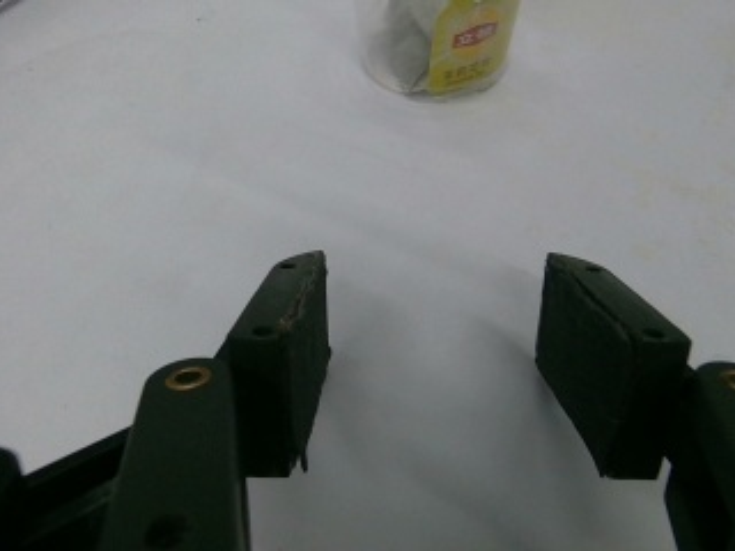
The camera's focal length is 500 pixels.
the spot at (524,33) vs the spot at (285,331) nearer - the spot at (285,331)
line length the spot at (1,226) to the spot at (47,115) - 4 cm
distance camera to the spot at (47,115) - 16 cm
nearest to cam (the spot at (1,226)|the spot at (111,109)) - the spot at (1,226)
distance camera to the spot at (58,132) - 16 cm
viewer distance to the spot at (221,90) - 17 cm
line length the spot at (285,331) to the spot at (524,33) - 16 cm
